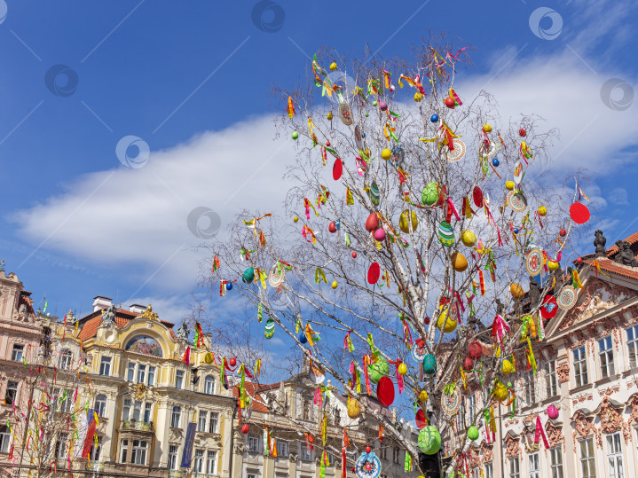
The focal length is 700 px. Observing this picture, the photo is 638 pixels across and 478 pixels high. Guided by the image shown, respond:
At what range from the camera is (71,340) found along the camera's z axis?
4101 cm

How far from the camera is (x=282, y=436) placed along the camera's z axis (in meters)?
45.6

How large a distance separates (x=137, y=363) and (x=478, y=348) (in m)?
32.4

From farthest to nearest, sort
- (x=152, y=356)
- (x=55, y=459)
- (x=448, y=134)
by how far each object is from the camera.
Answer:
(x=152, y=356) > (x=55, y=459) > (x=448, y=134)

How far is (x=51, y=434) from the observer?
3086cm

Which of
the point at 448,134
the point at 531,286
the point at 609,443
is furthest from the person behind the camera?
the point at 531,286

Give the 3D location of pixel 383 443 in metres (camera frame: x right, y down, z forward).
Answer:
(4.22, 13.34, 45.42)

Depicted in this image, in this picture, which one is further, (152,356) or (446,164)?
(152,356)

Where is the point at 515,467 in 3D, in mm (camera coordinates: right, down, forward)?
(7021, 8157, 24820)

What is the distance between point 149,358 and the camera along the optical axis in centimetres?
4350

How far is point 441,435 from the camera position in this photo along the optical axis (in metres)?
13.3

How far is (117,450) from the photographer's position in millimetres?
40199

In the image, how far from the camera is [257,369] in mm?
16169

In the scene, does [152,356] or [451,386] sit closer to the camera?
[451,386]

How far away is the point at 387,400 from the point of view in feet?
42.9

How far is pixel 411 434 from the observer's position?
46.3m

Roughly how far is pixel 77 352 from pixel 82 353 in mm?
293

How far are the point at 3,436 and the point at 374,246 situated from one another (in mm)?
30435

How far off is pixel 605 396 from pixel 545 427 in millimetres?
3163

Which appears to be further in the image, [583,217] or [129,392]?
[129,392]

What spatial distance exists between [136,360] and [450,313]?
3309 cm

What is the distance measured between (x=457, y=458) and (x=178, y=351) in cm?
3436

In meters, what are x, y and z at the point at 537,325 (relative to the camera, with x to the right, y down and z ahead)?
(7.03, 2.77, 22.43)
